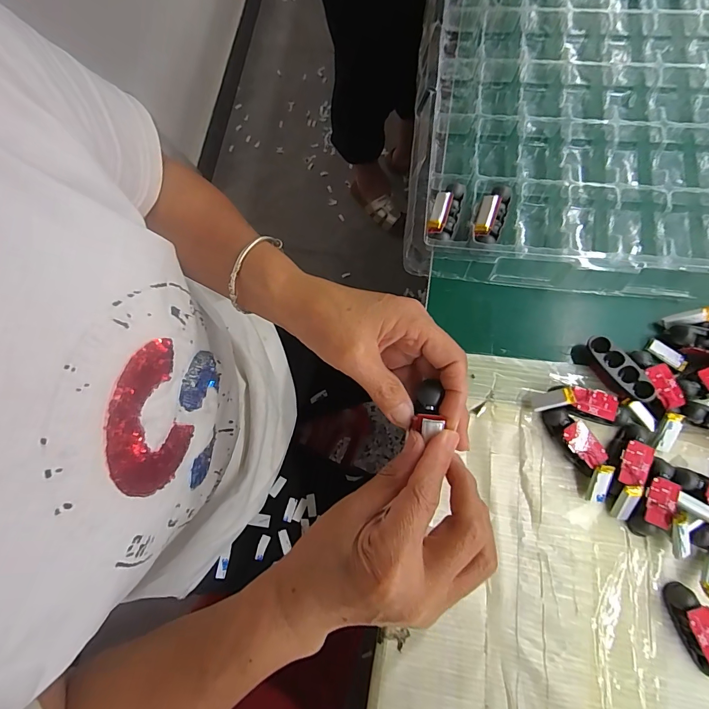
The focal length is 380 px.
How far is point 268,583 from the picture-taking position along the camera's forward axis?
0.234 metres

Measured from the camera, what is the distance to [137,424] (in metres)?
0.222

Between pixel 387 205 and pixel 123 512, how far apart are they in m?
1.100

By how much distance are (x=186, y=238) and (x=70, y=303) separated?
11.5 centimetres

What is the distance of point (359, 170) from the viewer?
1.193 metres

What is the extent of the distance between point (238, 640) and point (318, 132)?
143.1 cm

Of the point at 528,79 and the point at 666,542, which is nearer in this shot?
the point at 666,542

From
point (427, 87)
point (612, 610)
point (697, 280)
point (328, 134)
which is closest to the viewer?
point (612, 610)

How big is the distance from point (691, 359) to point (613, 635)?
0.238 metres

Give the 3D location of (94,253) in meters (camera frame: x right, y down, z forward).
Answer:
(-0.138, -0.054, 0.201)

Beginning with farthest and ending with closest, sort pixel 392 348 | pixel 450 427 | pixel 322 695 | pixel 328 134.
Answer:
pixel 328 134 > pixel 322 695 > pixel 392 348 > pixel 450 427

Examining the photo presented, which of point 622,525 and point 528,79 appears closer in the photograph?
point 622,525

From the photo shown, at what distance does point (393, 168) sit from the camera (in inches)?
48.02

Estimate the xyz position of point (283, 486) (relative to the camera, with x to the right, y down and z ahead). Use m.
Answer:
(-0.091, 0.168, 0.482)

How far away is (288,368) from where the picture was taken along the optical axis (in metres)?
0.484

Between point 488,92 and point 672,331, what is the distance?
0.313 m

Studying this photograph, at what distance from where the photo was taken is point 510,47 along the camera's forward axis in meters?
0.430

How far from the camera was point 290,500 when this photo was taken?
0.469m

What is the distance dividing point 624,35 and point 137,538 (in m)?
0.660

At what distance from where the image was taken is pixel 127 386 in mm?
218

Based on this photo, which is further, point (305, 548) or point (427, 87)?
point (427, 87)

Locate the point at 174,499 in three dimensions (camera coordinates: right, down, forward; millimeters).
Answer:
(-121, 98, 255)

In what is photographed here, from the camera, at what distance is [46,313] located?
18.0 centimetres
